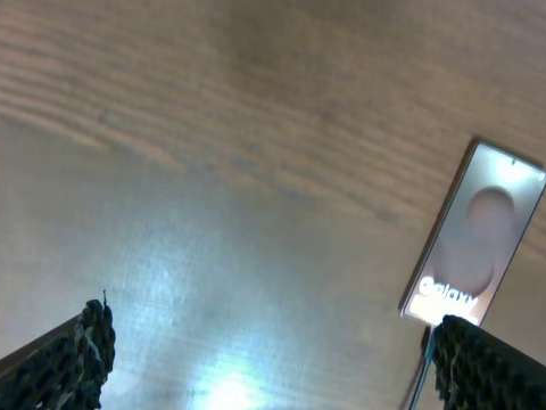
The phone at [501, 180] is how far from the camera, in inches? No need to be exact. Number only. 12
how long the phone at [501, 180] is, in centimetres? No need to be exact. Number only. 16
